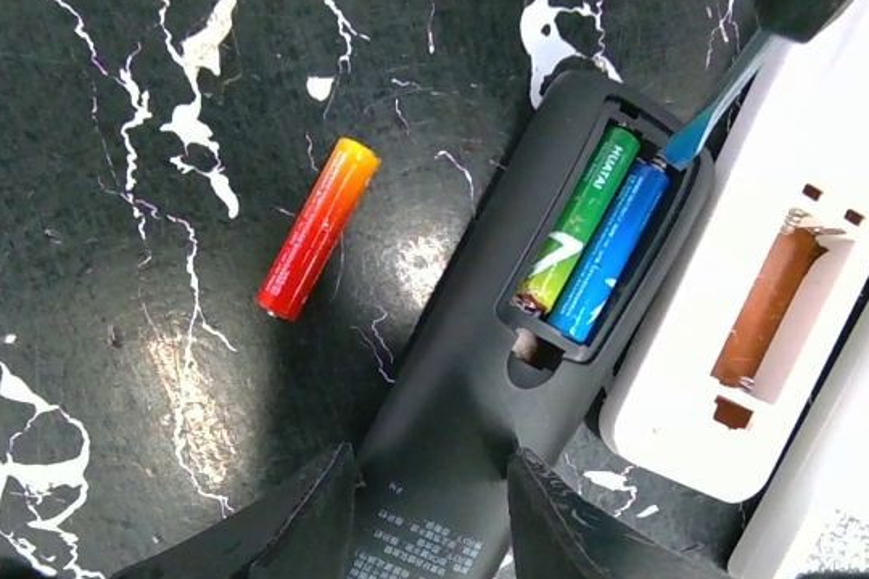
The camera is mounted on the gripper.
The blue battery seen at (609, 256) lies at a distance from the black remote seen at (451, 473) of about 62 millimetres.
The z-distance from the camera to the green battery seen at (576, 224) is 141 millimetres.
Judging from the image, the red-orange battery seen at (317, 227) is about 43 millimetres long.
A gripper closing on the red-orange battery seen at (317, 227) needs an opening of about 11 millimetres.
From the lens, the blue battery seen at (609, 256) is about 144 millimetres away.
Seen from the camera, the black remote lies at a depth of 150 millimetres.
